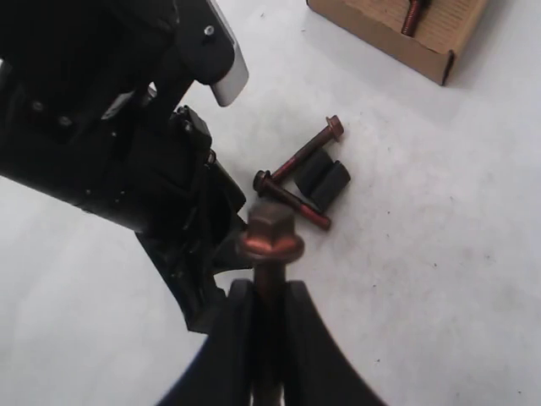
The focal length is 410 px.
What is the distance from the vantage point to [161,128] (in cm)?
22.6

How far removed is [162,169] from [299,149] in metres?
0.146

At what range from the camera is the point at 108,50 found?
167 millimetres

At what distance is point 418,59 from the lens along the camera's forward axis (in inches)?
13.23

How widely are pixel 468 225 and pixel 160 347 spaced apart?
25.3 cm

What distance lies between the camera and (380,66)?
1.169 ft

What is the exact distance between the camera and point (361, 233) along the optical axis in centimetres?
31.9

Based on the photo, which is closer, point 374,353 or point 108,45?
point 108,45

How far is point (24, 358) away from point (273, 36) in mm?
354

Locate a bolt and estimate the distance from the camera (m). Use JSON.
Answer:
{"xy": [270, 238], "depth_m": 0.108}

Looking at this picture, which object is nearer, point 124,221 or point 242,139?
point 124,221

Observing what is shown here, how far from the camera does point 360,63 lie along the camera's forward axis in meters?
0.361

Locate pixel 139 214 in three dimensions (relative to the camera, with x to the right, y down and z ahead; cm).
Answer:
(-7.4, 1.7, 23.5)

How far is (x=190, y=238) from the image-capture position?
25.4 cm

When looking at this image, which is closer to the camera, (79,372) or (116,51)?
(116,51)

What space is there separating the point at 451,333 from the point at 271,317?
0.220 metres

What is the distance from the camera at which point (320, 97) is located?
359 mm

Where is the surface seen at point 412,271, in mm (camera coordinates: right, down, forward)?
(97, 60, 299)
